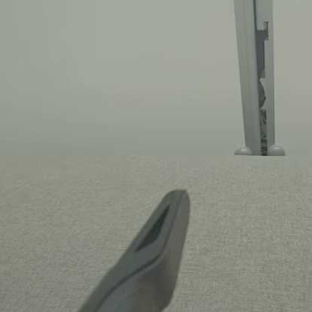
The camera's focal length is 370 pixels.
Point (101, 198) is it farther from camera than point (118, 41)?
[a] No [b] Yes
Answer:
a
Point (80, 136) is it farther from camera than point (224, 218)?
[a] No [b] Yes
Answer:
b
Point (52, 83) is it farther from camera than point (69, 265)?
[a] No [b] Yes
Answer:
b
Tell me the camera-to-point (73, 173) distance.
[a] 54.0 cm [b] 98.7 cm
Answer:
a
